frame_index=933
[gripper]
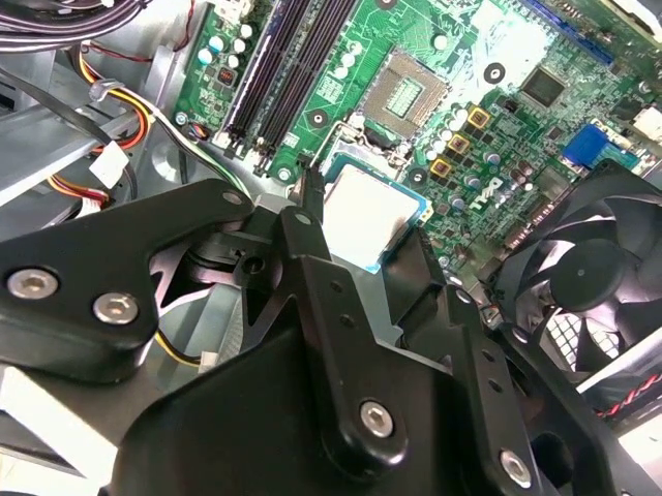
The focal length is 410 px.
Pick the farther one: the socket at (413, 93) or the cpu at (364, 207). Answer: the socket
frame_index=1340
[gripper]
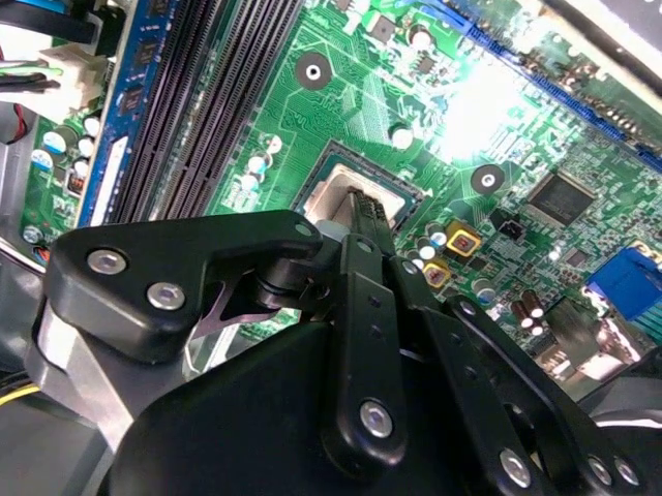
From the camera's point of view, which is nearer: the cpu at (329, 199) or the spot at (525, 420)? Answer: the spot at (525, 420)
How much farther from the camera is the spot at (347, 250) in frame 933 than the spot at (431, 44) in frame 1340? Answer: 25 mm
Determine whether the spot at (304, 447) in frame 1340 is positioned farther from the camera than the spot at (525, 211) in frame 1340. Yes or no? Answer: no
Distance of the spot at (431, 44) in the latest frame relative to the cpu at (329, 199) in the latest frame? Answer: 63 mm
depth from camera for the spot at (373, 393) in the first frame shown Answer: 66 mm
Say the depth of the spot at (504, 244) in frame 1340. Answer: 169 mm
